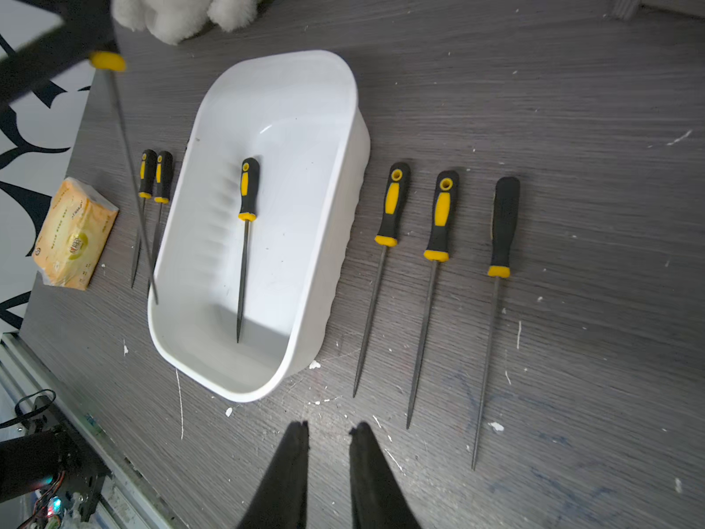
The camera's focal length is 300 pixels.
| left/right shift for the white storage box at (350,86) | Right 0.4 inches |
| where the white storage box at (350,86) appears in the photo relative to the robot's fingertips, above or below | Above |
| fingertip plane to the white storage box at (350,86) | 6.6 inches |
